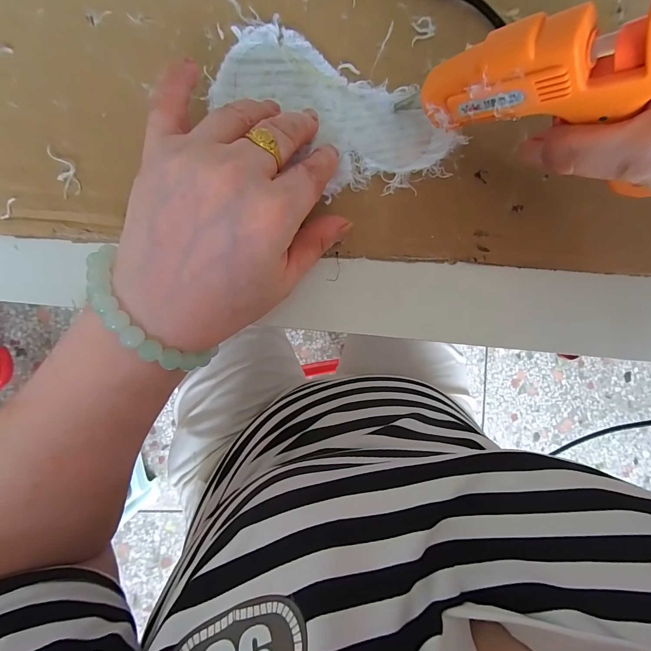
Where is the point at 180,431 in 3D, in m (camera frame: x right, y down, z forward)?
(-0.161, 0.117, 0.376)

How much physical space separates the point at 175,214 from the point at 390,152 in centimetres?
13.6

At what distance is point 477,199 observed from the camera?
221 mm

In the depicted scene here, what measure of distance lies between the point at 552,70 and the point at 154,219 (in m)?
0.18

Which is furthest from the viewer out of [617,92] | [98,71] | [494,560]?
[98,71]

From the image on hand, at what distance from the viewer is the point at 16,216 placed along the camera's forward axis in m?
0.18

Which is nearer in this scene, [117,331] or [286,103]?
[117,331]

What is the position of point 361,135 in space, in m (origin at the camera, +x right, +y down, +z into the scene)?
(0.022, -0.116, 0.207)

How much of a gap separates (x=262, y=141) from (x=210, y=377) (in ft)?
0.95

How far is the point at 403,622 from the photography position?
0.14 m

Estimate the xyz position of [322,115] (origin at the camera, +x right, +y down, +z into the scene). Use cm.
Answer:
(-0.2, -12.6, 20.4)

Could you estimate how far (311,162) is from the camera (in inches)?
6.78

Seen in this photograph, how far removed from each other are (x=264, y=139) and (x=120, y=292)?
0.09m

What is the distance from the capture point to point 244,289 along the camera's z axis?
15.4 cm

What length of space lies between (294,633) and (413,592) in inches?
2.05

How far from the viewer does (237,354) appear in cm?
38.6

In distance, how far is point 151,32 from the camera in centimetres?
18.8

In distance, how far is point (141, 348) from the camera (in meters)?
0.15

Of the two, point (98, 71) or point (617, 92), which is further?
point (98, 71)

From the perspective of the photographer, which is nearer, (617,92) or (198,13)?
(617,92)

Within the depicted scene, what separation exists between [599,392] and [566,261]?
3.989 ft

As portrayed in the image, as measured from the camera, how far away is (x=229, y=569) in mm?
142

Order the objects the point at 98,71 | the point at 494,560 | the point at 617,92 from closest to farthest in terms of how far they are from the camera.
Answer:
the point at 617,92 → the point at 494,560 → the point at 98,71
